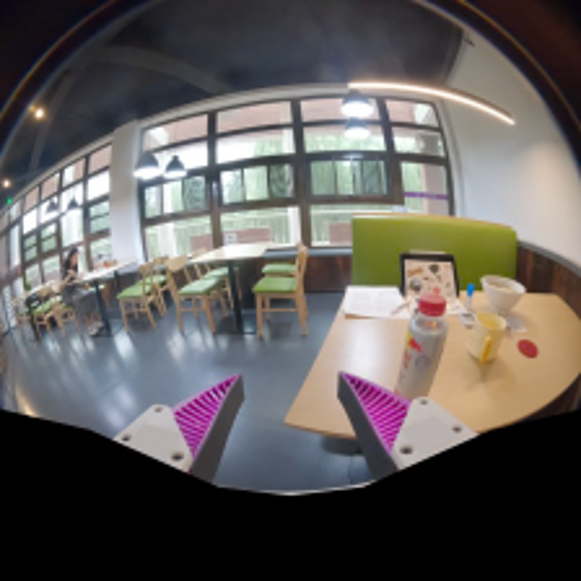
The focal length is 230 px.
[request] What's the camera's distance to the small framed sign @ x=429, y=271 in meters? Just the number.
[reply] 0.752
[request] Pick the nearer of the red cap @ x=431, y=304 and point x=190, y=361.
[reply] red cap @ x=431, y=304
[request] Where along the depth axis is the light wooden table @ x=385, y=372, counting from the camera in meters? Just the number.
[reply] 0.382
[request] Depth to point x=424, y=216, please. Report lengths in meters. Just the number.
[reply] 1.172
[request] Quick one: depth of point x=392, y=421 in meters? Just the number.
[reply] 0.084
[request] What depth does the camera see point x=317, y=188 at in meters? Just the number.
[reply] 2.914
[request] Need to know if point x=263, y=434 is further from the camera than point x=185, y=242. Yes or no?
[reply] No.
[request] Point x=138, y=213 is how far from the camera in meters? Just the number.
[reply] 2.620
